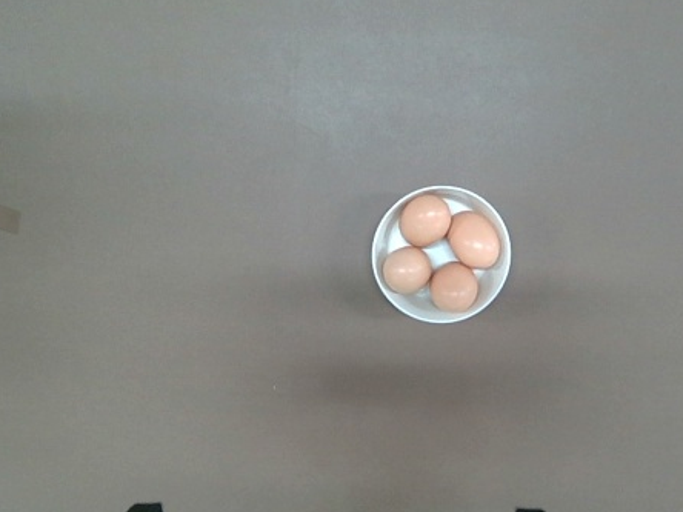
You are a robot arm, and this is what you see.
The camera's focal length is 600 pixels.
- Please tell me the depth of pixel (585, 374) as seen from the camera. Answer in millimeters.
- about 567 mm
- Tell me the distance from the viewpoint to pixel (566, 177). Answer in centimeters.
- about 54.0 cm
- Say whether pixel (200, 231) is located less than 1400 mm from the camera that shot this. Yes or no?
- yes
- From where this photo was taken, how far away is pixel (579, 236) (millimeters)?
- about 547 mm
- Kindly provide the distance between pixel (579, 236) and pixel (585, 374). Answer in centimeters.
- about 13.9 cm
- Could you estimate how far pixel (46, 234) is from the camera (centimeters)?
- about 59.8 cm
